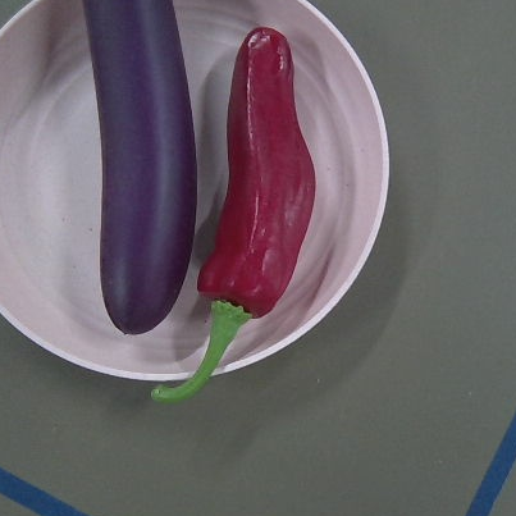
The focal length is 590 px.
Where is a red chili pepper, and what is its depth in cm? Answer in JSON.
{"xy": [264, 182], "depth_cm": 25.9}
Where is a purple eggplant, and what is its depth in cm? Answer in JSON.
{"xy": [140, 156], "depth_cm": 24.9}
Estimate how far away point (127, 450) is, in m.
0.281
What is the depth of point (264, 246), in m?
0.255
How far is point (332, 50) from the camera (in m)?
0.286
